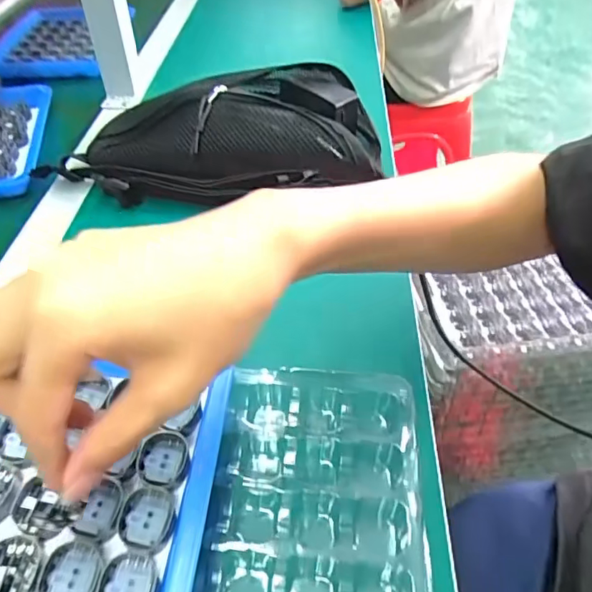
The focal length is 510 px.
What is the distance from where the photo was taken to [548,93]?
1.95 m

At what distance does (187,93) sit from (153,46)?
787mm

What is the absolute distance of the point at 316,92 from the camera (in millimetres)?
469

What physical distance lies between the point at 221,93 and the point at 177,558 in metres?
0.39

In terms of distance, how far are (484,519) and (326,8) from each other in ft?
2.53

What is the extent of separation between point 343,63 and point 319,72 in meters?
0.49

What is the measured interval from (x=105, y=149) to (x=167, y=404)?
371mm

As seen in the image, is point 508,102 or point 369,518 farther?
point 508,102

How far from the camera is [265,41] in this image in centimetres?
84.6

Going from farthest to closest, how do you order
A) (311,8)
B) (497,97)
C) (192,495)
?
(497,97) > (311,8) > (192,495)

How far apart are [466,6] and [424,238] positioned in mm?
799

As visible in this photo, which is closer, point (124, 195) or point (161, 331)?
point (161, 331)

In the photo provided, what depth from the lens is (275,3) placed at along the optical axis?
2.622 ft

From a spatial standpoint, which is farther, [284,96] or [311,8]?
[311,8]

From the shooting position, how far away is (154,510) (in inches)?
9.87

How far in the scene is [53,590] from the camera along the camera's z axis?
225mm

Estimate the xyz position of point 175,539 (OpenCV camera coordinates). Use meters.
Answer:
(-0.059, 0.119, 0.249)

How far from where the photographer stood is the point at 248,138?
0.46 meters

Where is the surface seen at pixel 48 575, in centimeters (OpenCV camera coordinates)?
(-11.2, 12.6, 22.8)

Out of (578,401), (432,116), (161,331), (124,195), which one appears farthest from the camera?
(432,116)

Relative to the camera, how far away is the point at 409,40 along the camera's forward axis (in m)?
0.92

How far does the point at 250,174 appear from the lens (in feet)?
1.49

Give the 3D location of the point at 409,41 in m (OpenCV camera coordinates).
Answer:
(0.208, -0.468, 0.922)
